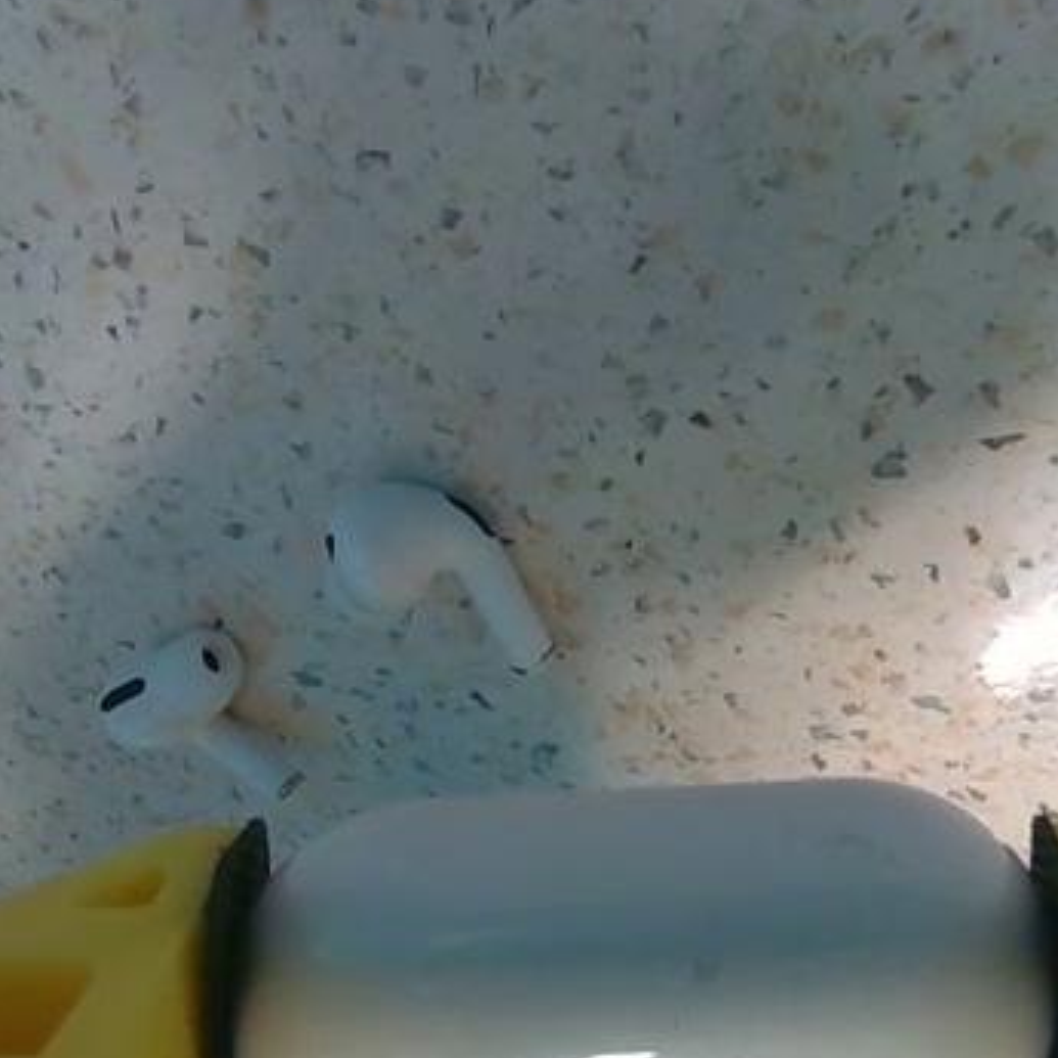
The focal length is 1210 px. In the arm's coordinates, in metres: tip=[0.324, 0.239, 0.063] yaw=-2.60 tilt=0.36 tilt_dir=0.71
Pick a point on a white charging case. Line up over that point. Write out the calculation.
White charging case: pixel (642, 1010)
Where the gripper would land: (647, 899)
Offset right in the picture ≈ 0.005 m
Offset up in the picture ≈ 0.009 m, ignoring height (the point only appears below the landing spot because of the viewpoint)
Picture right, in the arm's axes = (cos(yaw), sin(yaw)) = (cos(-2.60), sin(-2.60)) = (-0.857, -0.516)
Picture up, in the arm's axes = (-sin(yaw), cos(yaw)) = (0.516, -0.857)
Move = offset right × picture right + offset up × picture up = 0.005 × (-0.857, -0.516) + 0.009 × (0.516, -0.857) = (0.000, -0.010) m
Target = tip + move = (0.324, 0.239) + (0.000, -0.010) = (0.324, 0.229) m
Distance to move = √(0.000² + (-0.010)²) = 0.010 m
Lined up before the move (within 0.02 m)? 0.010 < 0.02, so yes
